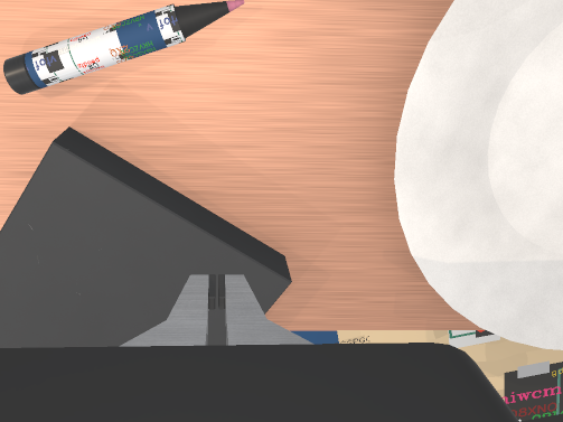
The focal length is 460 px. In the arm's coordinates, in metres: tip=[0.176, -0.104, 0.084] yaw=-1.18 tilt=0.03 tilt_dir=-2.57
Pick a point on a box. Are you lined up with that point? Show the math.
Box: at (101, 258)
Spot straight below the gripper: (215, 179)
Offset right in the image ≈ -0.057 m
Offset up in the image ≈ -0.032 m
Image right, in the arm's axes = (cos(yaw), sin(yaw)) = (cos(-1.18), sin(-1.18)) = (0.381, -0.925)
Image up, in the arm's axes = (-sin(yaw), cos(yaw)) = (0.925, 0.381)
Move = offset right · image right + offset up · image up = -0.057 · (0.381, -0.925) + (-0.032) · (0.925, 0.381) = (-0.051, 0.041) m
Target = tip + move = (0.176, -0.104) + (-0.051, 0.041) = (0.125, -0.063) m
Distance to move = √((-0.051)² + 0.041²) = 0.065 m
Lined up (within 0.02 m)? 0.065 ≥ 0.02, so no
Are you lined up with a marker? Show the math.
Marker: at (111, 45)
Spot straight below the gripper: (215, 179)
Offset right in the image ≈ -0.046 m
Offset up in the image ≈ 0.071 m
Image right, in the arm's axes = (cos(yaw), sin(yaw)) = (cos(-1.18), sin(-1.18)) = (0.381, -0.925)
Image up, in the arm's axes = (-sin(yaw), cos(yaw)) = (0.925, 0.381)
Move = offset right · image right + offset up · image up = -0.046 · (0.381, -0.925) + 0.071 · (0.925, 0.381) = (0.048, 0.070) m
Target = tip + move = (0.176, -0.104) + (0.048, 0.070) = (0.224, -0.034) m
Distance to move = √(0.048² + 0.070²) = 0.085 m
Lined up (within 0.02 m)? 0.085 ≥ 0.02, so no
